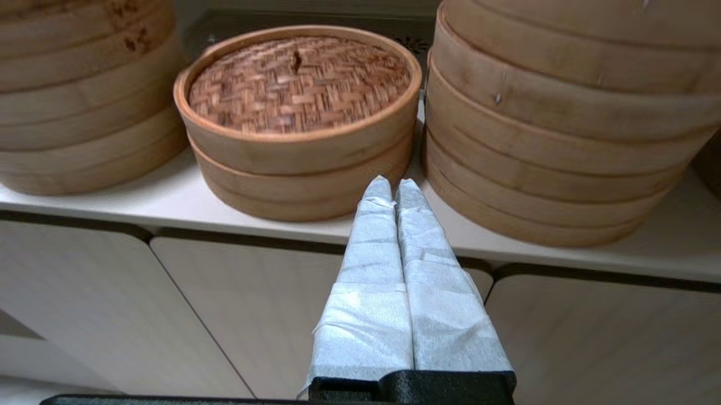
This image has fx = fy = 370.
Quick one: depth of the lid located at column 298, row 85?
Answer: 377 millimetres.
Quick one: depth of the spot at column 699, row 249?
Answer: 366 millimetres.
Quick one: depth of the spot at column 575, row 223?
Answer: 346 millimetres.
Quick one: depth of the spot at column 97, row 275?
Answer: 544 millimetres.
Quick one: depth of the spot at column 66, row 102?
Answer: 359 millimetres.
